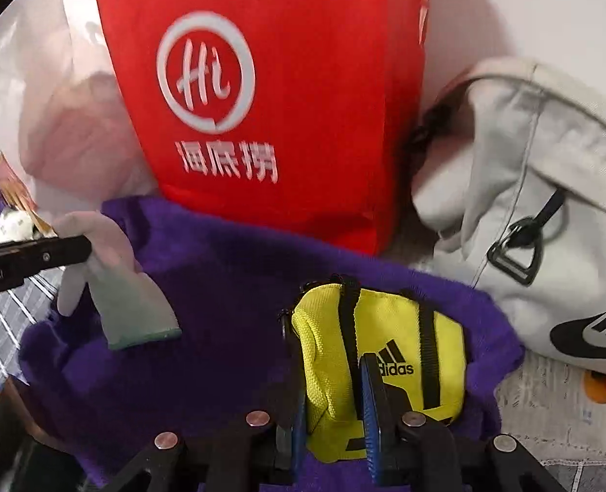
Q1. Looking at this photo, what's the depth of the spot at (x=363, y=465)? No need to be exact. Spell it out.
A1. thirteen centimetres

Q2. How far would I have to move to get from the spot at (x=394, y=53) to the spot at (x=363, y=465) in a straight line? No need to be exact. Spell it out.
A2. twenty-two centimetres

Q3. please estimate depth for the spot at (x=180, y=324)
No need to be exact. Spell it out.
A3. twenty-one centimetres

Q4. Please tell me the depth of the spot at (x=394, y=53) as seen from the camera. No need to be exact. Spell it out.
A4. thirteen centimetres

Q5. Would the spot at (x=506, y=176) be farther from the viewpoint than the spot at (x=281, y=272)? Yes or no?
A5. no

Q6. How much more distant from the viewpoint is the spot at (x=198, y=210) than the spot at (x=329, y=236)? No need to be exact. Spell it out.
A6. five centimetres

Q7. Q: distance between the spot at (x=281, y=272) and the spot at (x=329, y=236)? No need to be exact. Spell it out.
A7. five centimetres

